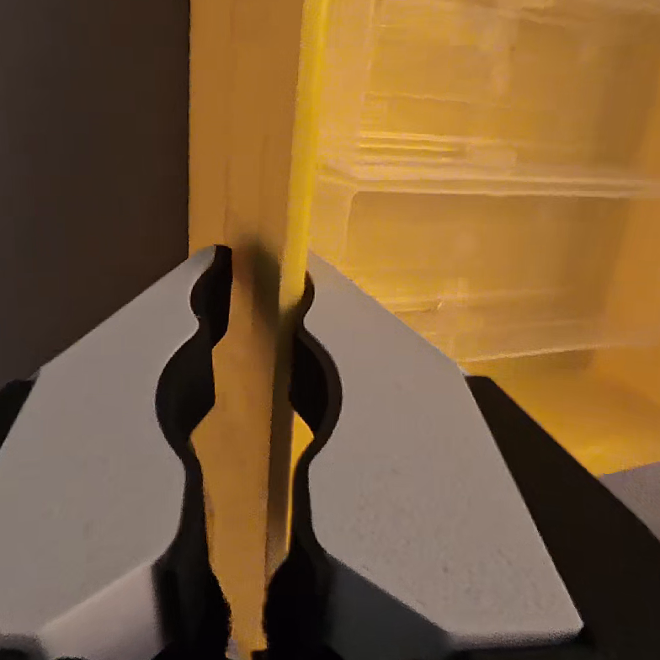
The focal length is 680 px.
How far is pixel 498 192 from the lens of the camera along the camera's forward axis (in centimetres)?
23.7

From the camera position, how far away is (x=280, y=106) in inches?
4.53

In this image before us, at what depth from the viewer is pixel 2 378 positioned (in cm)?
19.6

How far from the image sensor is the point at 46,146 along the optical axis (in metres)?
0.178

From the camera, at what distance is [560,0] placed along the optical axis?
222 millimetres

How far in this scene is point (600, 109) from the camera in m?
0.248

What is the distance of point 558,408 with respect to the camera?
0.267m

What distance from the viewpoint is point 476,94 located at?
0.224 metres
